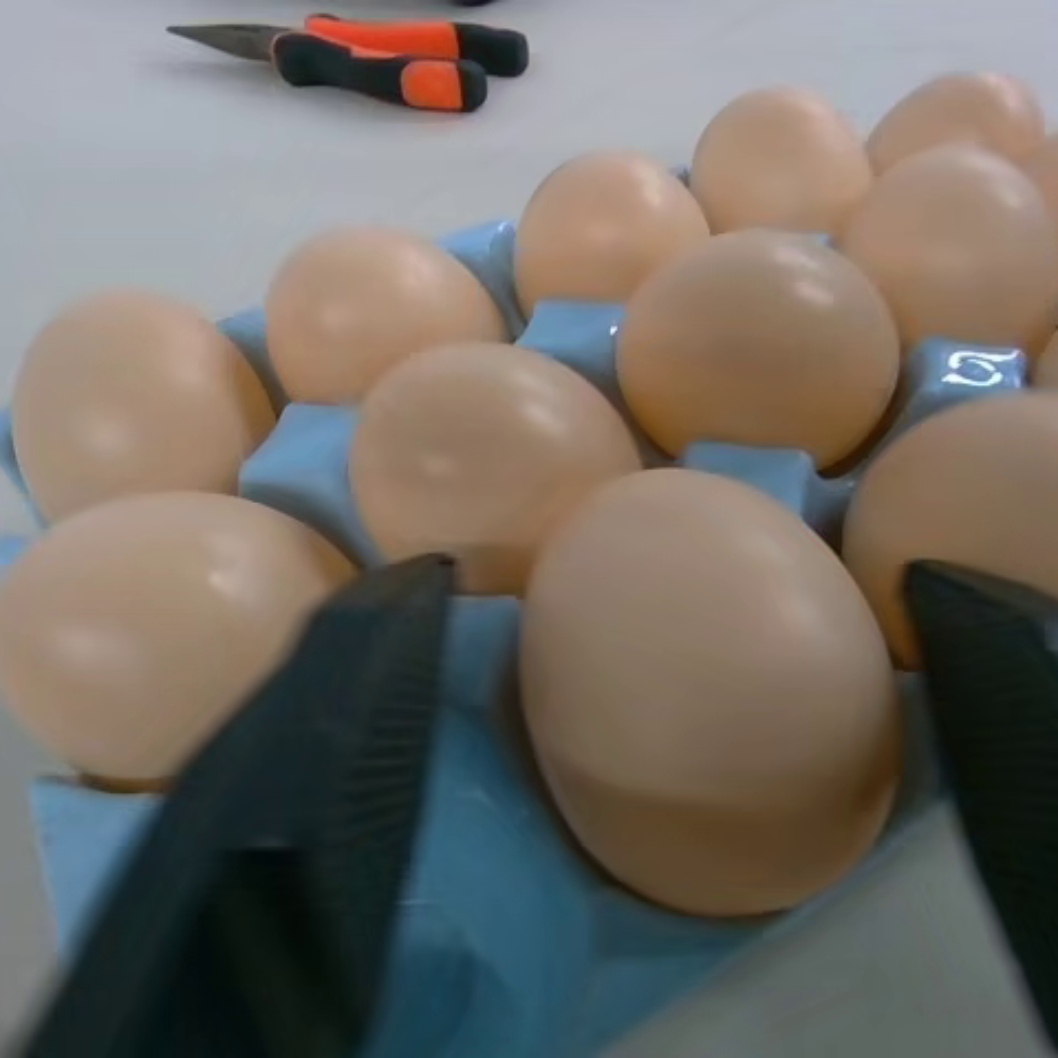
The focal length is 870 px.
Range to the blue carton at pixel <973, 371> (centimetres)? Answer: Approximately 13.3 cm
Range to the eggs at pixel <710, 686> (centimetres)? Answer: Approximately 8.2 cm
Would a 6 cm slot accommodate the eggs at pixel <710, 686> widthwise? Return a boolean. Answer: True
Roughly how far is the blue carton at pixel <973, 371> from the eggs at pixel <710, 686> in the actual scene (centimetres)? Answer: Approximately 7.9 cm
